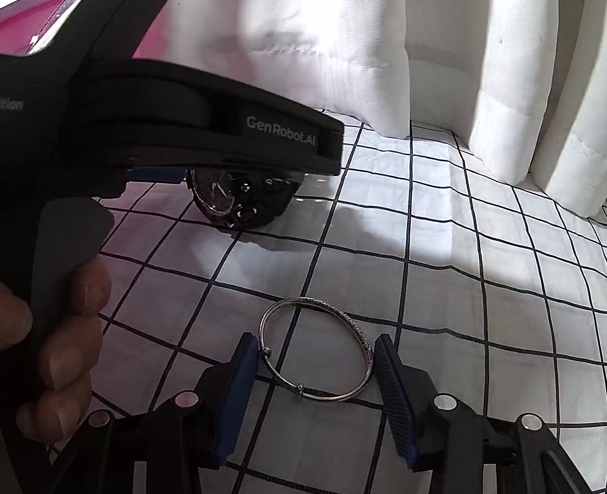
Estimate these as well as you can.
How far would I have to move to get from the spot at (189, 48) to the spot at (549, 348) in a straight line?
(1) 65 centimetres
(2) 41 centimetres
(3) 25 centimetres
2
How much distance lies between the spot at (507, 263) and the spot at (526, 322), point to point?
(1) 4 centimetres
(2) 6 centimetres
1
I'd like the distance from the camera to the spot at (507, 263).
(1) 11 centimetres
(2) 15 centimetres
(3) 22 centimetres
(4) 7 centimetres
2
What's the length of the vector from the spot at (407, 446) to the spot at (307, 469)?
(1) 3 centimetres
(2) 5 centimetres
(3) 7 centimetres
2
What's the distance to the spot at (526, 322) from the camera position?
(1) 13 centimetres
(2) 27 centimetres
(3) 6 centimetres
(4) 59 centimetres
1
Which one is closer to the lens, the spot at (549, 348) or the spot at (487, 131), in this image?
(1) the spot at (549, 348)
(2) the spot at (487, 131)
1
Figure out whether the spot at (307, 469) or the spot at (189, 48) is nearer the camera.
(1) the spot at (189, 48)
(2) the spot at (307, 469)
2
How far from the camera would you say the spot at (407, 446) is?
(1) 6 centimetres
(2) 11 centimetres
1
